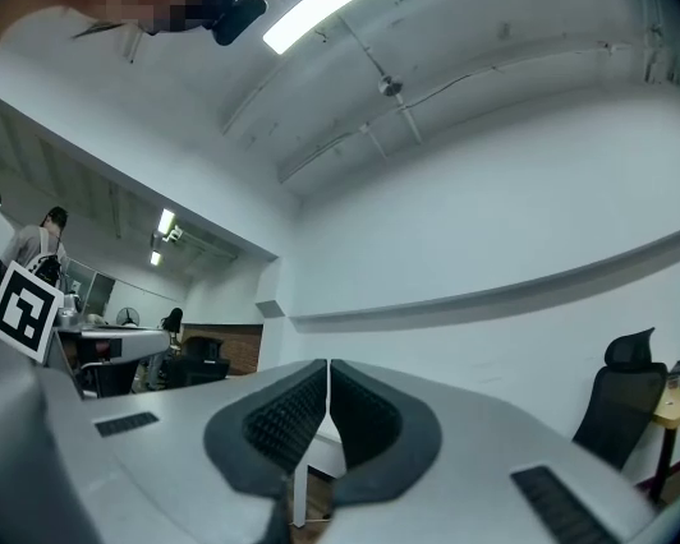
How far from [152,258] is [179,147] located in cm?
479.6

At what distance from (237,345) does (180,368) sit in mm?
2064

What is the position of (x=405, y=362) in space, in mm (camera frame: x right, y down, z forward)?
(481, 655, 1318)

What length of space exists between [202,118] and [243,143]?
1.938 ft

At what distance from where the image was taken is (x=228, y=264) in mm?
3903

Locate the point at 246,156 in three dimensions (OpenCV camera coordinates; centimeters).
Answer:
(-114.7, -142.6, 198.3)

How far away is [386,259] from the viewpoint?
1541 mm

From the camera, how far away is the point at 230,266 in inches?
148.80

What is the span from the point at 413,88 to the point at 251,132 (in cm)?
183.5

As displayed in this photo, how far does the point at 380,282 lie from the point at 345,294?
328mm

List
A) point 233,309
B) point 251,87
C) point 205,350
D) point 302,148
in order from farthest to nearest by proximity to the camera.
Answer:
point 233,309
point 302,148
point 251,87
point 205,350

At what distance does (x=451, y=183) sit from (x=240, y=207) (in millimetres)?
2053

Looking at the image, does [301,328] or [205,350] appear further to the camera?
[301,328]

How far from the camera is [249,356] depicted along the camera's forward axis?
8.289 feet

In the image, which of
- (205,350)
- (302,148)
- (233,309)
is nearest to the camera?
(205,350)

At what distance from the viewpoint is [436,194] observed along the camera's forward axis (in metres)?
1.454

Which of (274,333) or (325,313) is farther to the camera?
(274,333)

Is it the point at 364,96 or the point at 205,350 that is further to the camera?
the point at 364,96

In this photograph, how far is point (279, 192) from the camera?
7.762ft

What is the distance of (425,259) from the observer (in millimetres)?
1342

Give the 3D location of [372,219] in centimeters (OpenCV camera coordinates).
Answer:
(31.4, -50.2, 178.8)

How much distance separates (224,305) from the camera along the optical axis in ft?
10.787

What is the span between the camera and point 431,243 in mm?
1353
